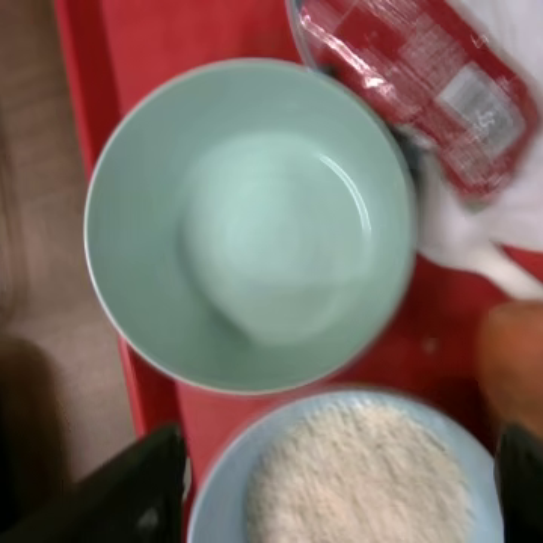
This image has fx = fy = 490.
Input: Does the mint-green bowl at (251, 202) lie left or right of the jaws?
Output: Left.
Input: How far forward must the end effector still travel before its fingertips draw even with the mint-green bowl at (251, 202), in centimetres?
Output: About 13.7 cm.
